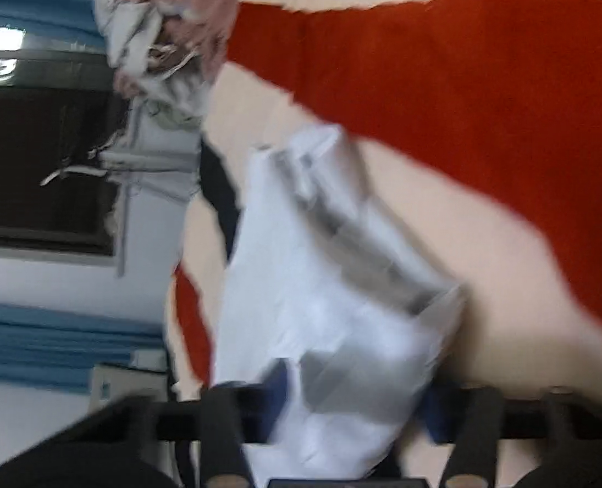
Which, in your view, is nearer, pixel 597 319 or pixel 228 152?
pixel 597 319

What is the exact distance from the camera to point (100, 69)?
1.523 metres

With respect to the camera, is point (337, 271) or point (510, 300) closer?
point (510, 300)

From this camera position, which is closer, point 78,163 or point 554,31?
point 554,31

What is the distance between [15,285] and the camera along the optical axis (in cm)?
167.1

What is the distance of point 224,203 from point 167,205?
1.387 meters

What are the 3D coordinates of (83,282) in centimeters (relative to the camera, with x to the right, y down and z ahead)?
(-107.2, 17.0, 179.3)

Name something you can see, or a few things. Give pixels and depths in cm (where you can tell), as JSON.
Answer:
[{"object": "dark window", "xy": [1, 150]}, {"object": "blanket", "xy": [533, 123], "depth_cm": 10.6}]

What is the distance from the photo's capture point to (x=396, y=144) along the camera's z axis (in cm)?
17.2

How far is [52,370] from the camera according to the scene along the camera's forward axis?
5.833 ft

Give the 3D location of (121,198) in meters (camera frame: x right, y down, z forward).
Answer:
(-0.794, -0.209, 1.679)

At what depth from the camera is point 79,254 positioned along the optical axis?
1.780 metres

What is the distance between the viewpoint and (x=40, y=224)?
1.690 metres

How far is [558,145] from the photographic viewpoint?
9.8cm

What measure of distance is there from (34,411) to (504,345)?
228.2 centimetres

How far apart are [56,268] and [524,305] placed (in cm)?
205.0

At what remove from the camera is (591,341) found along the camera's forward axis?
0.088 m

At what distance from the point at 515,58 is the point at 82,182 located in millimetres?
1942
